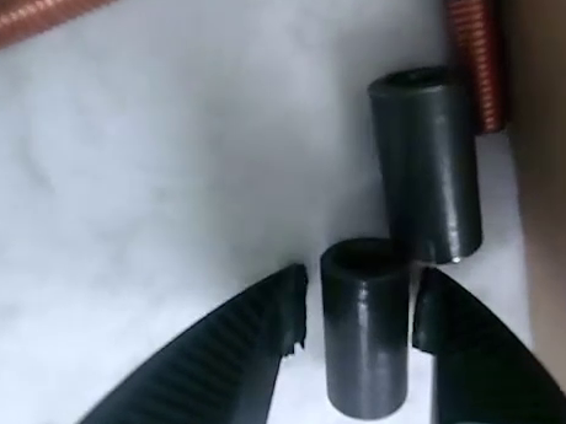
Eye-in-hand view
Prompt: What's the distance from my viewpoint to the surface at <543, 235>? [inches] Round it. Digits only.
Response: 5

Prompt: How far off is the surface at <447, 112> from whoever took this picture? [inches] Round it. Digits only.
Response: 4

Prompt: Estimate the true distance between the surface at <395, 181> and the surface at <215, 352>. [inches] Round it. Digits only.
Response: 2

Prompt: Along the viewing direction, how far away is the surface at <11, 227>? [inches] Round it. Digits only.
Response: 5

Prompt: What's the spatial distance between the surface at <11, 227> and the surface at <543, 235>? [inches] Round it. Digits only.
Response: 4

